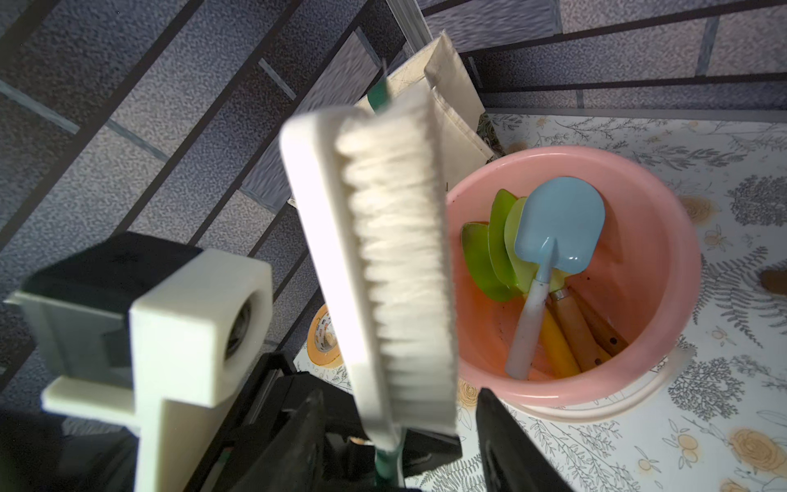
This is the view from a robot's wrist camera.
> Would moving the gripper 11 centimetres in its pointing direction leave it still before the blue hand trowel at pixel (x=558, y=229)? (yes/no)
Yes
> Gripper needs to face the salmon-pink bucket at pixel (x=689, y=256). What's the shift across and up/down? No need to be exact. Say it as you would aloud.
Right: eighteen centimetres, up: one centimetre
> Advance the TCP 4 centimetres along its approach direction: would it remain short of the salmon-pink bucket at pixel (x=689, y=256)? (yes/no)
Yes
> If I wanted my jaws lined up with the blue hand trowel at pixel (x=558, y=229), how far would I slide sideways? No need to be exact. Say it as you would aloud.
Right: sixteen centimetres
